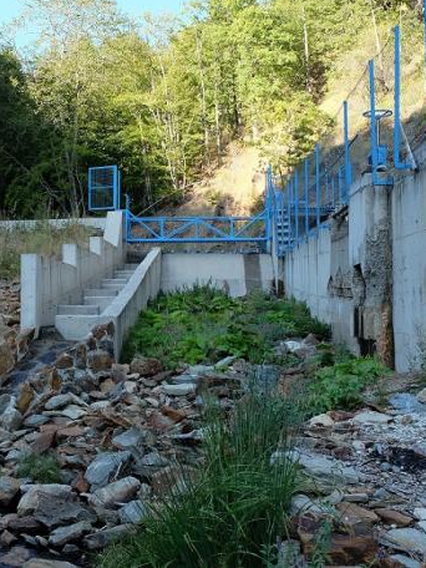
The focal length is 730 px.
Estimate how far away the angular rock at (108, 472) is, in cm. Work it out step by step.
Edges: (126, 450), (91, 489)
True size ≈ 36.2 cm
Size in pixels = √((126 - 91)² + (489 - 450)²) = 52 px
Depth = focal length × true size / size in pixels = 730 × 36.2 / 52 = 508.2 cm
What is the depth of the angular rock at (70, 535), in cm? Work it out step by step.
Edges: (48, 541), (91, 525)
True size ≈ 27.6 cm
Size in pixels = √((91 - 48)² + (541 - 525)²) = 46 px
Depth = focal length × true size / size in pixels = 730 × 27.6 / 46 = 438.0 cm
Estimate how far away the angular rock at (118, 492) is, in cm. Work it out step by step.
Edges: (91, 503), (141, 483)
True size ≈ 34.4 cm
Size in pixels = √((141 - 91)² + (503 - 483)²) = 54 px
Depth = focal length × true size / size in pixels = 730 × 34.4 / 54 = 465.0 cm
